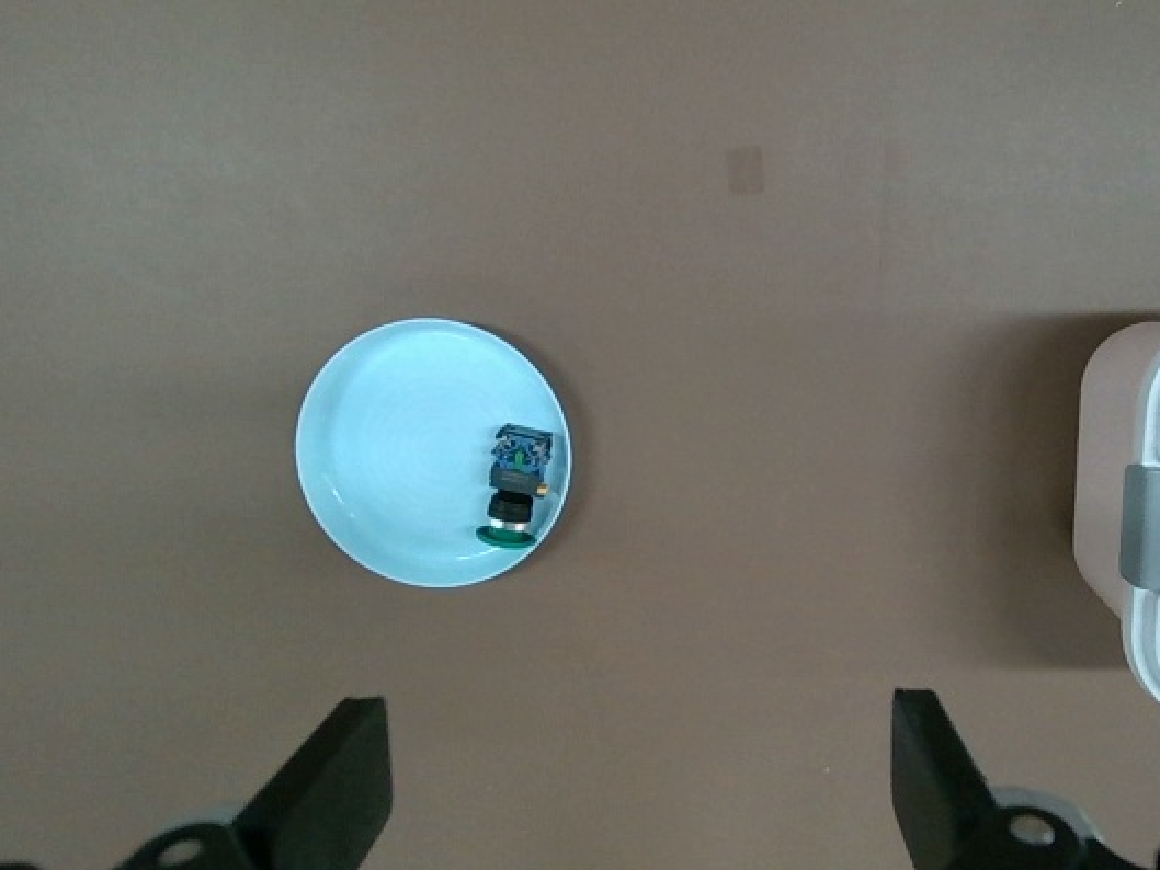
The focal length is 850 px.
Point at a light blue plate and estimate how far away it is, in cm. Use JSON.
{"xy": [402, 415], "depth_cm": 58.1}
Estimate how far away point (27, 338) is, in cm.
57.3
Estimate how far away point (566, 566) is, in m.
0.60
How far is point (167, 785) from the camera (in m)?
0.62
